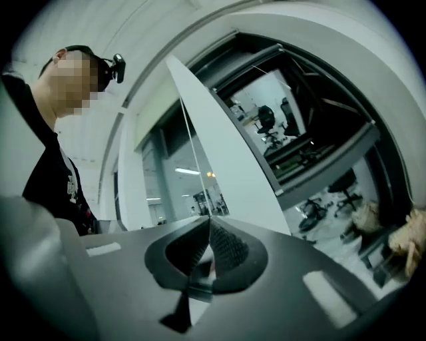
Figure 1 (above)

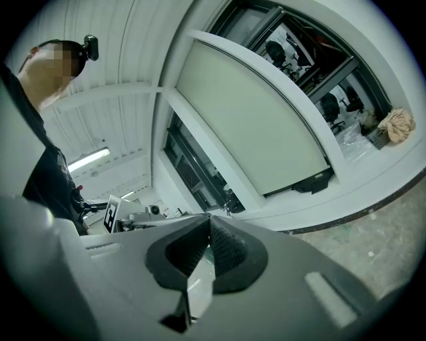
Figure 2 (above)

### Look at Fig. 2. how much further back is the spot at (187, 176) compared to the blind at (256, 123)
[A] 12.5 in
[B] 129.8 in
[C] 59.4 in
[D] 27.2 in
C

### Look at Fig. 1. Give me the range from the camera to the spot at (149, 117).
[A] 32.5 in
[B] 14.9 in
A

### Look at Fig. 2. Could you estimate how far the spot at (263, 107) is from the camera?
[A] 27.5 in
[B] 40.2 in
A

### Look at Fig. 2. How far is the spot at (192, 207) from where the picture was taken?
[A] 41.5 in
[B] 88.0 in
B

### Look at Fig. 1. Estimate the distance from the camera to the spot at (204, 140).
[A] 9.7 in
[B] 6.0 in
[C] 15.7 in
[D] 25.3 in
A

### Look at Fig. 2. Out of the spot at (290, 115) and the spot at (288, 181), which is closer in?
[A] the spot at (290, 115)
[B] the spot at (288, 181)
A

